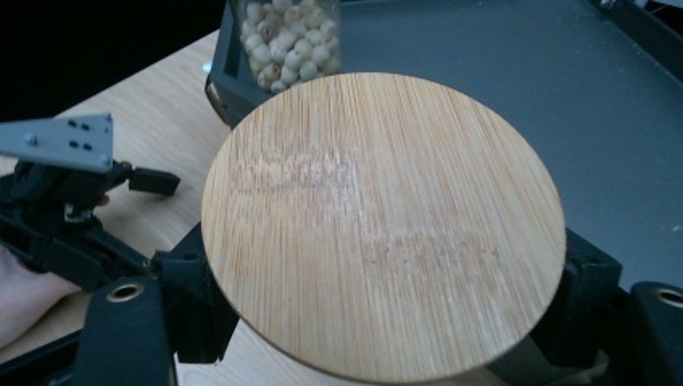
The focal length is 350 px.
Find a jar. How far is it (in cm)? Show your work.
Position in the image: (287, 28)
Endpoints: (243, 46), (338, 44)
Span in pixels = sqrt((338 - 243)**2 + (46 - 44)**2) = 95 px
Actual span ~ 5.6 cm
Distance from the camera = focal length * actual span / span in pixels = 350 * 5.6 / 95 = 20.6 cm
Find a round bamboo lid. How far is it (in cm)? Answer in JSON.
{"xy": [382, 221], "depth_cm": 6.8}
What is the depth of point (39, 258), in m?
0.22
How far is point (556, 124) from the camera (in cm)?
20.4
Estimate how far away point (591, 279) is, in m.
0.07
